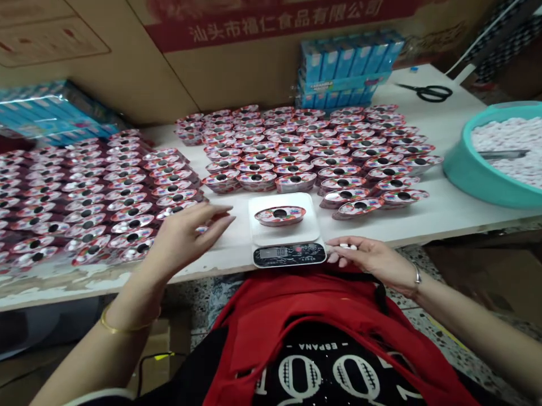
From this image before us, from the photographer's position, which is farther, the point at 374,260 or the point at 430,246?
the point at 430,246

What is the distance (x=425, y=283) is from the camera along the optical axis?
0.205 meters

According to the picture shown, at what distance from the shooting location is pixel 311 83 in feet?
1.386

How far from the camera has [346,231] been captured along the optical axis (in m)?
0.382

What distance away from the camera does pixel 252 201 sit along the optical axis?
1.318ft

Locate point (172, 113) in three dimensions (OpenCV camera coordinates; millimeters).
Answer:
(-303, -366, 552)

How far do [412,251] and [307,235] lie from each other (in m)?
0.951

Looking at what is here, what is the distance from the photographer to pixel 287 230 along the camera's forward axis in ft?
1.172

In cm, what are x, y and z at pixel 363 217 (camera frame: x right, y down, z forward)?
(20.4, 4.4, 38.6)

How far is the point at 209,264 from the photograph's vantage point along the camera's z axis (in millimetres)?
381

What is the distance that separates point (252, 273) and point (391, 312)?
27.9 centimetres

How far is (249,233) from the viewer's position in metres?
0.388

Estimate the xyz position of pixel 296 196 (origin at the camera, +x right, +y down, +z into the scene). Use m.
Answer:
(0.057, -0.020, 0.394)

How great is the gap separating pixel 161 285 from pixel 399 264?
0.974 ft

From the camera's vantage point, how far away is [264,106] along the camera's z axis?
1.850ft

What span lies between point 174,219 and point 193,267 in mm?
236

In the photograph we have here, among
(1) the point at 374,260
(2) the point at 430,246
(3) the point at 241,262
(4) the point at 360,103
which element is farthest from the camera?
(2) the point at 430,246

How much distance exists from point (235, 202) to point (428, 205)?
0.444m

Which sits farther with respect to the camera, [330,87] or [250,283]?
[330,87]

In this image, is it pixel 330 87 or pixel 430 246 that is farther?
pixel 430 246

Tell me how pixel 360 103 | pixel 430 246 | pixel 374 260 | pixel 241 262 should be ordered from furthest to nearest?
pixel 430 246
pixel 360 103
pixel 241 262
pixel 374 260

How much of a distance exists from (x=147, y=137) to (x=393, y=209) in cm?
76.7

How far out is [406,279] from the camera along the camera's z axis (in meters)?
0.212
